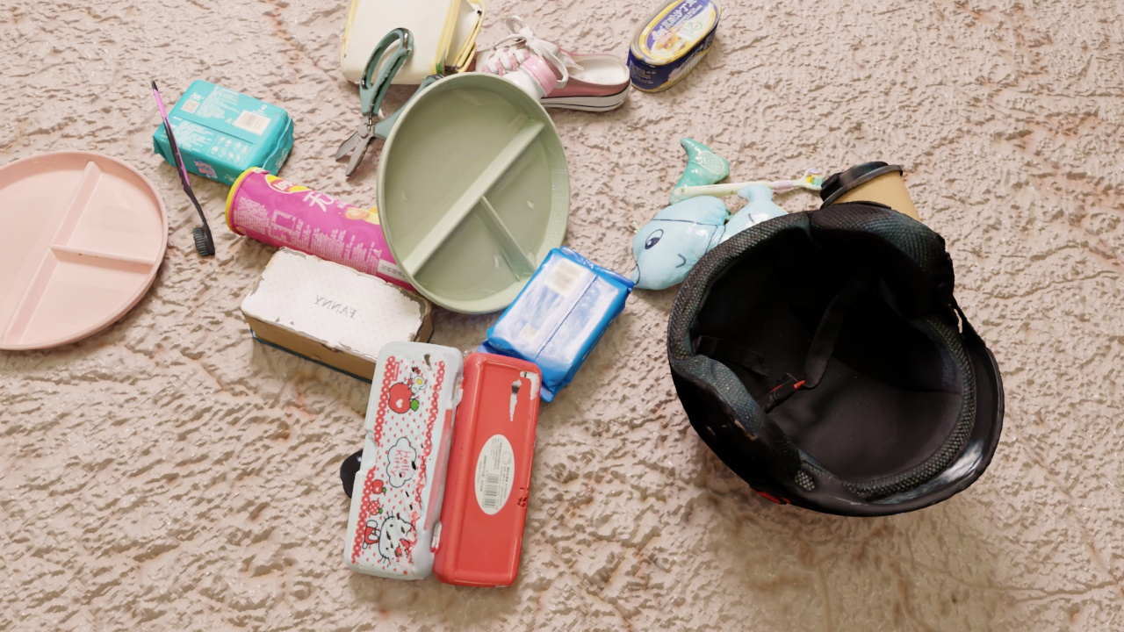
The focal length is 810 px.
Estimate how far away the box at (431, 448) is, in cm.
69.8
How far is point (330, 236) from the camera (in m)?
0.78
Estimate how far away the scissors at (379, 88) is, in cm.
84.9
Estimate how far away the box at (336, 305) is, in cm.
77.6
